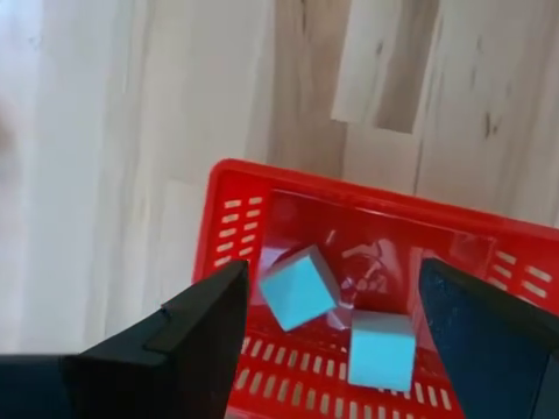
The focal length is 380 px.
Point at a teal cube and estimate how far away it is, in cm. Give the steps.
Location: (384, 339)
Opposite edges: (377, 388), (386, 313)
Span in pixels = √((386 − 377)² + (388 − 313)²) = 76 px
Real span ≈ 3.9 cm
Depth = focal length × real span ÷ span in pixels = 380 × 3.9 ÷ 76 = 19.5 cm
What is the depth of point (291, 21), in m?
0.20
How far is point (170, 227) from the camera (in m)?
0.23
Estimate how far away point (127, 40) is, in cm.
21.5
